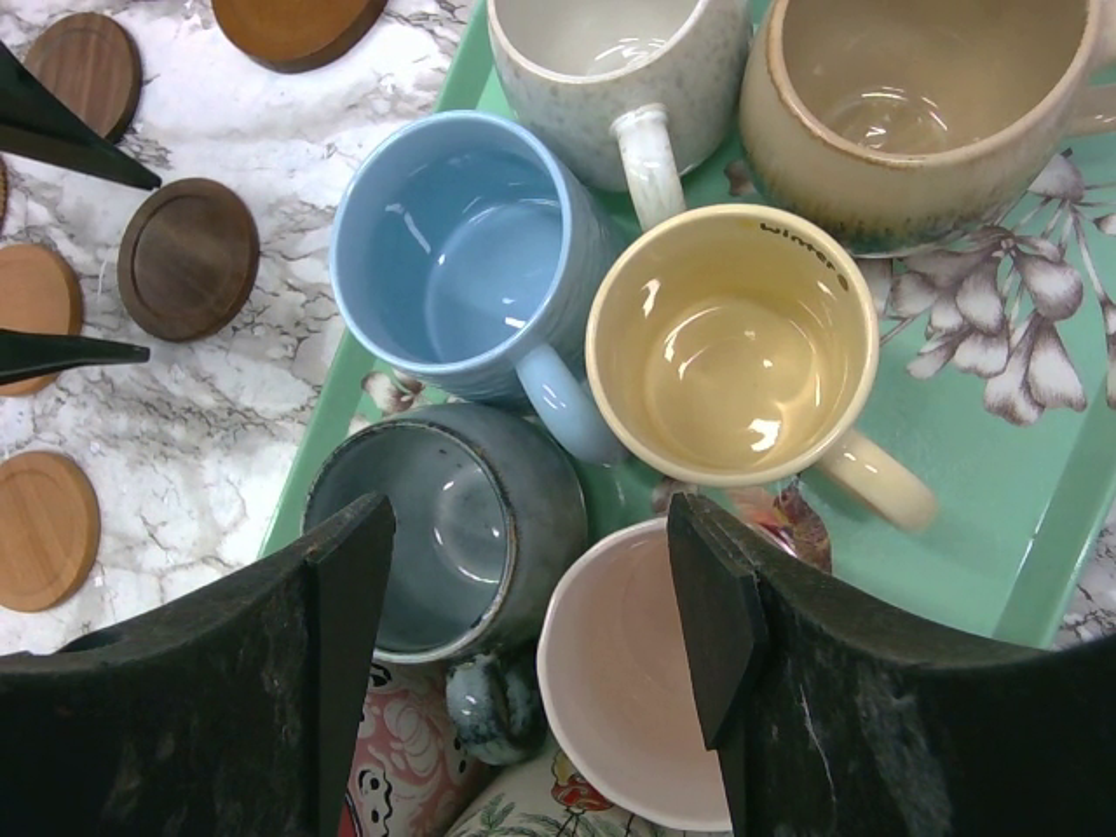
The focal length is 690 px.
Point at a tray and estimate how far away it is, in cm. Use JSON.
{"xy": [1008, 436], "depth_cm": 25.8}
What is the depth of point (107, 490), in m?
0.377
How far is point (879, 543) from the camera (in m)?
0.267
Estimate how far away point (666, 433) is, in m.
0.280
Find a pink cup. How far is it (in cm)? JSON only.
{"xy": [614, 670], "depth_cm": 22.4}
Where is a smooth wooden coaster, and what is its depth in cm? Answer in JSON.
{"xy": [47, 501], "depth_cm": 38.1}
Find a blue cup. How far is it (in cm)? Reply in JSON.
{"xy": [471, 251], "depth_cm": 31.1}
